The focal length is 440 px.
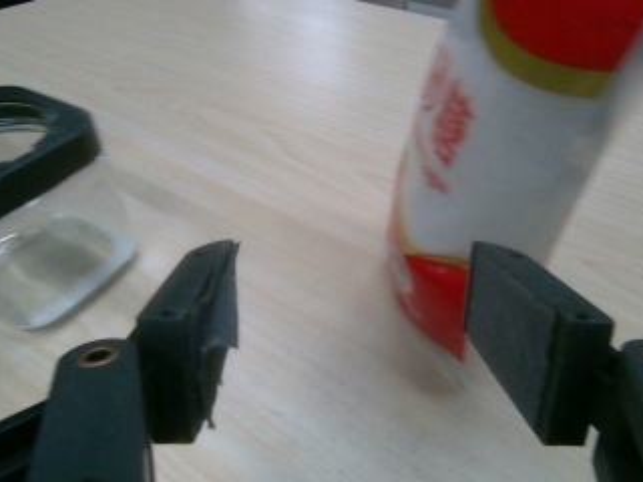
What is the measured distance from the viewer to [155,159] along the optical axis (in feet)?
1.02

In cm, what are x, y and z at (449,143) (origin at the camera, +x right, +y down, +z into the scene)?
(4.2, -3.2, 14.5)

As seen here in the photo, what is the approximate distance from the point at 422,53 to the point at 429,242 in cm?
35.0

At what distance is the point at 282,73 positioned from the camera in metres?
0.41

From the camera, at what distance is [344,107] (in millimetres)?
367

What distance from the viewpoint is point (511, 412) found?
0.612 ft

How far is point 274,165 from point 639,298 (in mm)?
230

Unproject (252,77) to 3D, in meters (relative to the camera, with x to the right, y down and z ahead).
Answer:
(-0.064, -0.152, 0.403)

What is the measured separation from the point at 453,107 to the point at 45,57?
17.57 inches

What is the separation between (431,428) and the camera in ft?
0.59

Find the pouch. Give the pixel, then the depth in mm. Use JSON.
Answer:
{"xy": [509, 151], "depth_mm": 131}

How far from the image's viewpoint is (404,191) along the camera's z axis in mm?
174

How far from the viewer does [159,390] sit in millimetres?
68

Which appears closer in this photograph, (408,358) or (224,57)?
(408,358)

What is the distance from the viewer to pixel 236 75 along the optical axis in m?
0.40

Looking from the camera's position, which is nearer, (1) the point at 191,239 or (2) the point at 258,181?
(1) the point at 191,239

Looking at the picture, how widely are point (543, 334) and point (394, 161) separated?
248 mm

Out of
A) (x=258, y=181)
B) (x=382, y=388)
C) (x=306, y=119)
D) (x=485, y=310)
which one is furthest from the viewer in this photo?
(x=306, y=119)
